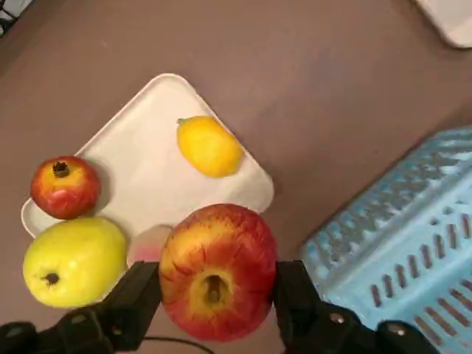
1. With the gripper fingers opening to 0.066 meters, is the red apple near x=216, y=269 narrow enough to fit between them? Answer yes or no.
yes
2. The lemon near x=209, y=147 stays put; to reach it, must the red apple near x=216, y=269 move farther from the camera or closer to it?
farther
3. When the lemon near x=209, y=147 is moved to the red apple near x=216, y=269, is the motion up or down in the image?
down
